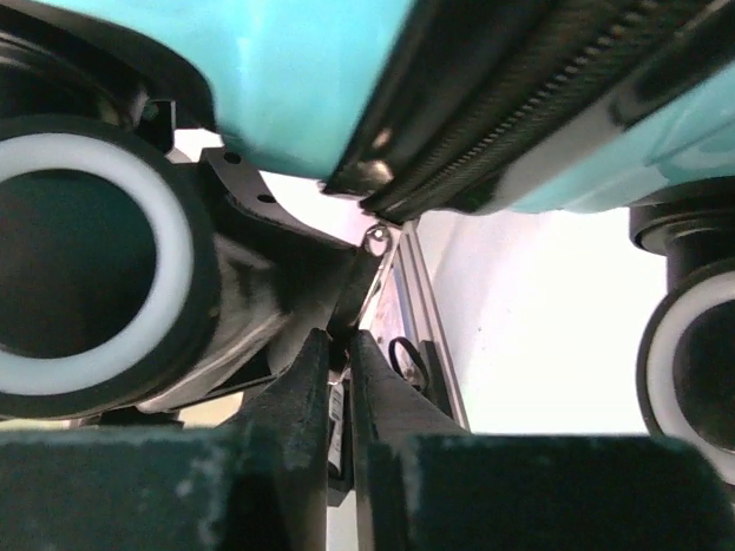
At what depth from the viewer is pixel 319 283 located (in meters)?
0.171

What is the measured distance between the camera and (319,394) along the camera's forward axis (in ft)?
0.343

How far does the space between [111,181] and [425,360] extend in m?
0.365

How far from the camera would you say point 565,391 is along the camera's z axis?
256 mm

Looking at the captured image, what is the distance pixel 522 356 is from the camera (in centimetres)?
30.4

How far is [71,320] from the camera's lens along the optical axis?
100 millimetres

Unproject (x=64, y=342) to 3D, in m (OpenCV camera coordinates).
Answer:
(-0.062, 0.014, 0.100)

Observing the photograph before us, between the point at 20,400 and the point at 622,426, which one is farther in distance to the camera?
the point at 622,426

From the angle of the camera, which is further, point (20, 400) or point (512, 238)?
point (512, 238)

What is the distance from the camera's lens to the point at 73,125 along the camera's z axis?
0.317 ft

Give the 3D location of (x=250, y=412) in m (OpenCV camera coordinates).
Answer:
(-0.020, 0.024, 0.086)

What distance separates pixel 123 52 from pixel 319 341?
7.9 centimetres

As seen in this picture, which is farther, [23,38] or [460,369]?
[460,369]

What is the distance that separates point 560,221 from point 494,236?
8.7 cm

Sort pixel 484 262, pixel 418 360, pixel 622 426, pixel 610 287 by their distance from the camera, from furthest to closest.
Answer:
pixel 418 360 → pixel 484 262 → pixel 610 287 → pixel 622 426

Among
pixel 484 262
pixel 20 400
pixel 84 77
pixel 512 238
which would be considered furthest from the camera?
pixel 484 262

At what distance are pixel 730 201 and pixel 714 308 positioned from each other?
0.044 m

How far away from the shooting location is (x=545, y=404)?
0.271 m

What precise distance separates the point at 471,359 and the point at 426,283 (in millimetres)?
152

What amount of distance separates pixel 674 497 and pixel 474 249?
0.382 metres

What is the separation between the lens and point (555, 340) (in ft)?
0.898

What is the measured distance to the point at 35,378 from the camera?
0.303 ft

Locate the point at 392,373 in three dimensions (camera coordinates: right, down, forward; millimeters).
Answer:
(5, 20, 106)
